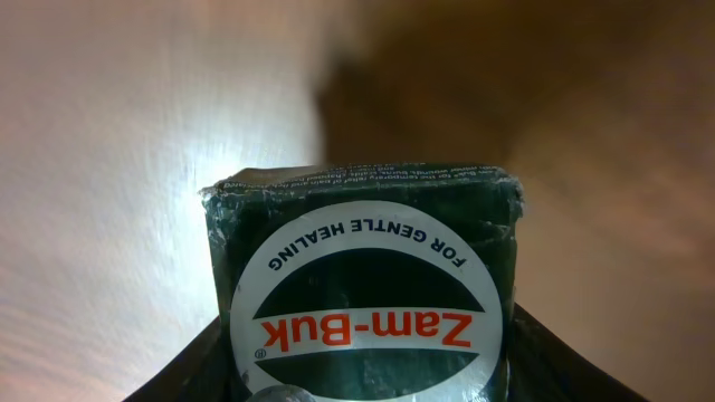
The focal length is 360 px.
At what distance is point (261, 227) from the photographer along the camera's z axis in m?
0.067

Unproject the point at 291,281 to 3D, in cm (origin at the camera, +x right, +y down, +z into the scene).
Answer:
(-1.2, 1.5, 6.7)

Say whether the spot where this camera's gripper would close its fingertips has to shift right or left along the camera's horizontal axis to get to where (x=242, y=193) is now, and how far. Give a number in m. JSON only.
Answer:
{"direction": "left", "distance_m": 0.020}

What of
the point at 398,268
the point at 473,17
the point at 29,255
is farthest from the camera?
the point at 29,255

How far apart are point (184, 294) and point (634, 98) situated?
181 millimetres

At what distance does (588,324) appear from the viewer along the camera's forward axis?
15.8cm

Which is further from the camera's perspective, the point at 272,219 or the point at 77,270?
the point at 77,270

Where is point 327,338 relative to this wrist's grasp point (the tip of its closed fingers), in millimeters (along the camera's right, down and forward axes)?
(-5, -9, -27)

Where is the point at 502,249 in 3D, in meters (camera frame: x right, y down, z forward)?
(0.028, 0.010, 0.069)

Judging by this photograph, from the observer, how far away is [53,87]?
0.116 metres

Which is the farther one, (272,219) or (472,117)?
(472,117)

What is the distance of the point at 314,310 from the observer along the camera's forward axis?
67 mm

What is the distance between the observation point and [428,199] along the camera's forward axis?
6.6 cm

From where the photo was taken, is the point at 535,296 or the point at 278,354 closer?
the point at 278,354

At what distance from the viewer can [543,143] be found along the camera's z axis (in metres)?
0.124

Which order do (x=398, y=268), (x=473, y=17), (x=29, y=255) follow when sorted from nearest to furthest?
(x=398, y=268) < (x=473, y=17) < (x=29, y=255)

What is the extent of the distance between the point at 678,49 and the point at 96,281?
0.225 m

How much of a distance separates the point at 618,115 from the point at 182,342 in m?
0.193

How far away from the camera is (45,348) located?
0.529ft

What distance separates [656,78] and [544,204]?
5.2cm

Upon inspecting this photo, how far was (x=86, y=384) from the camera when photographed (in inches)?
6.71

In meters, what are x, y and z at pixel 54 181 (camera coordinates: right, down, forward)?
(-0.108, -0.006, 0.129)

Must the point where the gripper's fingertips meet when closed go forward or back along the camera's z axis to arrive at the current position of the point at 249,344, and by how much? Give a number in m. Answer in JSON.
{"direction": "back", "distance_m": 0.024}

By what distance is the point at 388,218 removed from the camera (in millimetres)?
65

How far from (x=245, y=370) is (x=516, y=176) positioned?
0.107 metres

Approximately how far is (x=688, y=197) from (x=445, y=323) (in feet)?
0.418

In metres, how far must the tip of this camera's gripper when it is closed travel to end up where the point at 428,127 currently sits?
0.070
